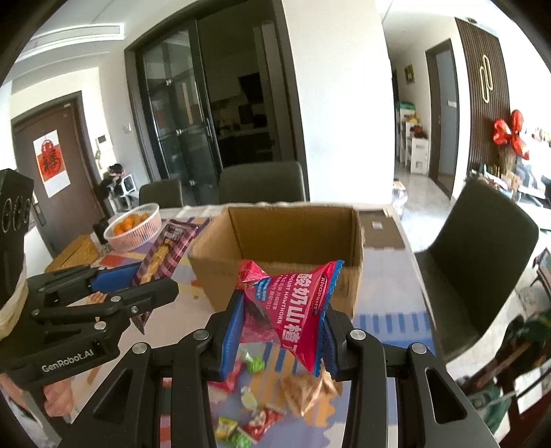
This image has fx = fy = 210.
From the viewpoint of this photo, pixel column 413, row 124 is 104.5 inches away.
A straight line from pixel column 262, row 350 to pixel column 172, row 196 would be 33.9 inches long.
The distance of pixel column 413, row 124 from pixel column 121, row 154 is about 164.6 inches.
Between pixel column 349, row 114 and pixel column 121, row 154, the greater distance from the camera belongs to pixel column 121, row 154.
